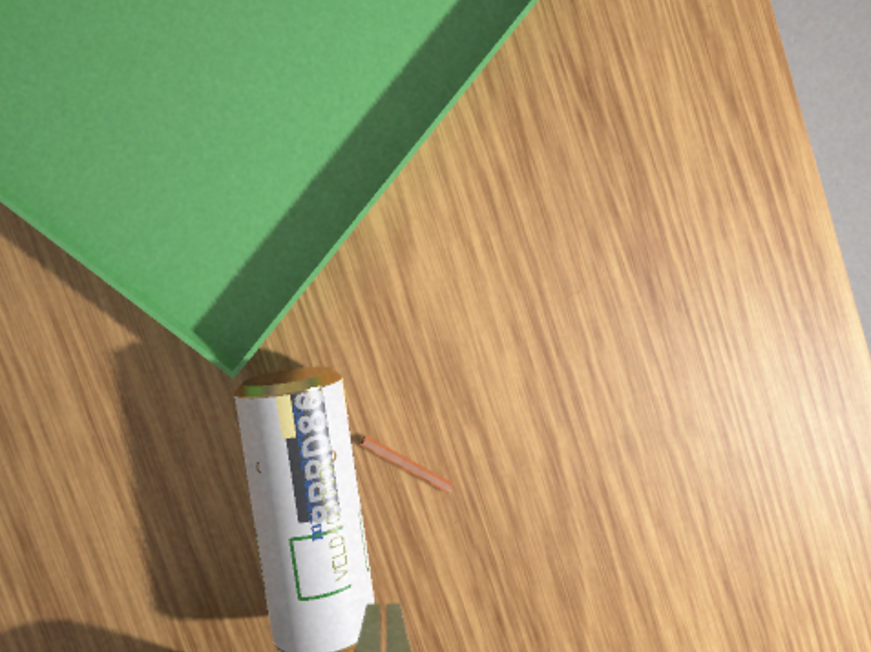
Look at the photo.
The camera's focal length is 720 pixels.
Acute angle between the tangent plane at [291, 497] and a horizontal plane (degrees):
11
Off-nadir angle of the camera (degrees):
11
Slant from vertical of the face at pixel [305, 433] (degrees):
77
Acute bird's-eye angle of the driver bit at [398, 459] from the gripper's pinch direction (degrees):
30
